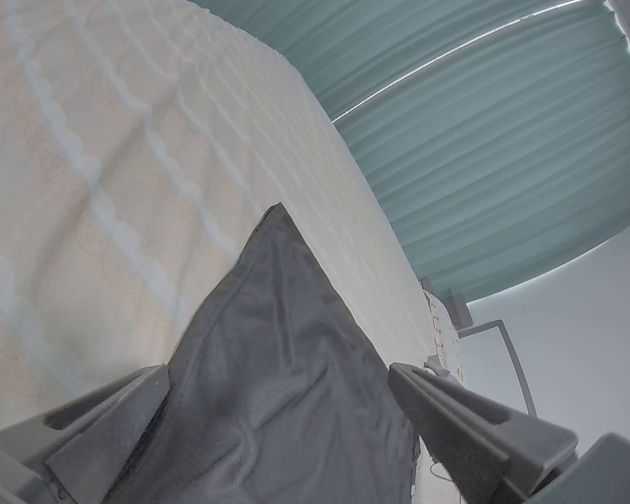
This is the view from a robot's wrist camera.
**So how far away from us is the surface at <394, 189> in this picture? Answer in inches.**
Around 62.4in.

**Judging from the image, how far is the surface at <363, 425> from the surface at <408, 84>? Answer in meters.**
Around 1.650m.

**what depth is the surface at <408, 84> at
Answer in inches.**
Around 49.3in.

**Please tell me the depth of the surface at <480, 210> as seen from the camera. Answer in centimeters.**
Around 152.4cm.

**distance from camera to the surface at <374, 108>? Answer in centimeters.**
Around 136.7cm.

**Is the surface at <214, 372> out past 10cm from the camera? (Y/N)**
Y.

